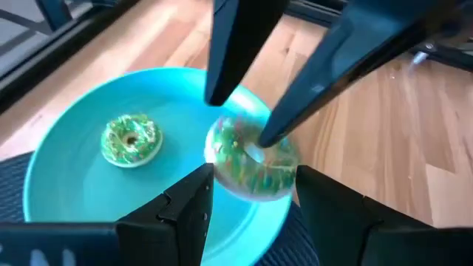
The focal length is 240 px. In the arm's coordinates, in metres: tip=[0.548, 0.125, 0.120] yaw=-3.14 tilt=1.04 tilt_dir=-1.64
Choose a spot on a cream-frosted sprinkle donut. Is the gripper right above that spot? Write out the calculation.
Cream-frosted sprinkle donut: at (251, 166)
Going straight down, the gripper lands at: (260, 177)
Gap right in the picture: about -0.005 m
Gap up in the picture: about 0.002 m
Picture right, in the arm's axes = (cos(yaw), sin(yaw)) = (cos(-3.14), sin(-3.14)) = (-1.000, -0.002)
Picture up, in the arm's axes = (-sin(yaw), cos(yaw)) = (0.002, -1.000)
Move = gap right * picture right + gap up * picture up = -0.005 * (-1.000, -0.002) + 0.002 * (0.002, -1.000) = (0.005, -0.002) m
Goal = tip + move = (0.548, 0.125) + (0.005, -0.002) = (0.553, 0.123) m
Length of the move = sqrt(0.005^2 + (-0.002)^2) = 0.005 m
Lined up (within 0.02 m)? 0.005 < 0.02, so yes
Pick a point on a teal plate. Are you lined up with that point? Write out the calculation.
Teal plate: at (67, 192)
Going straight down, the gripper lands at: (260, 177)
Gap right in the picture: about -0.135 m
Gap up in the picture: about 0.030 m (measured parallel to the ground, though from here the point appears below the landing spot)
Picture right, in the arm's axes = (cos(yaw), sin(yaw)) = (cos(-3.14), sin(-3.14)) = (-1.000, -0.002)
Picture up, in the arm's axes = (-sin(yaw), cos(yaw)) = (0.002, -1.000)
Move = gap right * picture right + gap up * picture up = -0.135 * (-1.000, -0.002) + 0.030 * (0.002, -1.000) = (0.135, -0.030) m
Goal = tip + move = (0.548, 0.125) + (0.135, -0.030) = (0.683, 0.095) m
Length of the move = sqrt(0.135^2 + (-0.030)^2) = 0.138 m
Lined up (within 0.02 m)? 0.138 >= 0.02, so no
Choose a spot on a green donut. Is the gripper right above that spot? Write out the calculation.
Green donut: at (131, 139)
Going straight down, the gripper lands at: (260, 177)
Gap right in the picture: about -0.092 m
Gap up in the picture: about 0.072 m
Picture right, in the arm's axes = (cos(yaw), sin(yaw)) = (cos(-3.14), sin(-3.14)) = (-1.000, -0.002)
Picture up, in the arm's axes = (-sin(yaw), cos(yaw)) = (0.002, -1.000)
Move = gap right * picture right + gap up * picture up = -0.092 * (-1.000, -0.002) + 0.072 * (0.002, -1.000) = (0.092, -0.072) m
Goal = tip + move = (0.548, 0.125) + (0.092, -0.072) = (0.640, 0.053) m
Length of the move = sqrt(0.092^2 + (-0.072)^2) = 0.117 m
Lined up (within 0.02 m)? 0.117 >= 0.02, so no
